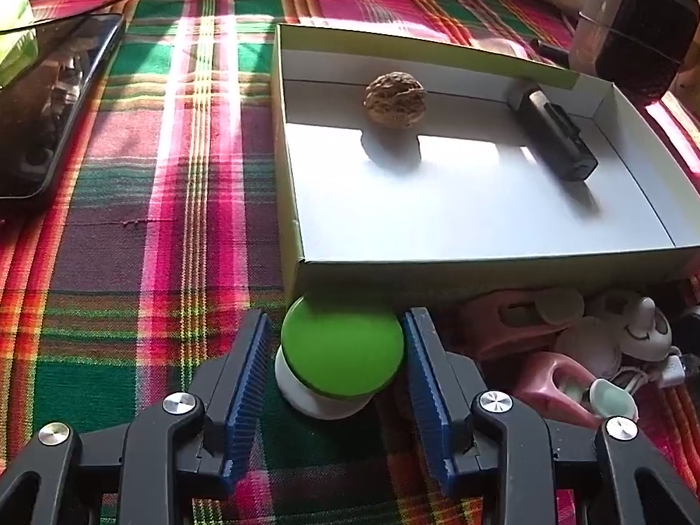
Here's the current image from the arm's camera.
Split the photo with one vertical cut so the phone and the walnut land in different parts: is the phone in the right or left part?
left
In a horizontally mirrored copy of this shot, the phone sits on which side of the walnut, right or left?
right
